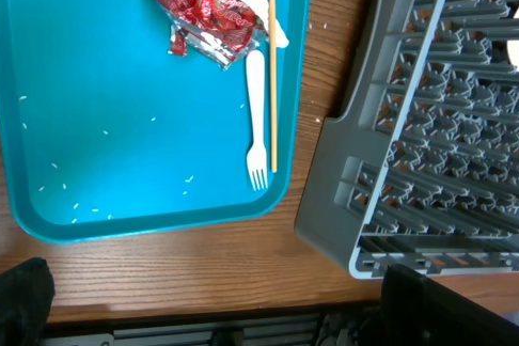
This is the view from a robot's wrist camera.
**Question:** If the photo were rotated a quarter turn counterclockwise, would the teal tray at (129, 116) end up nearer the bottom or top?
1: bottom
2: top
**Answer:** 1

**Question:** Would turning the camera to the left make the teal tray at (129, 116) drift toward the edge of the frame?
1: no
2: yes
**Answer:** 1

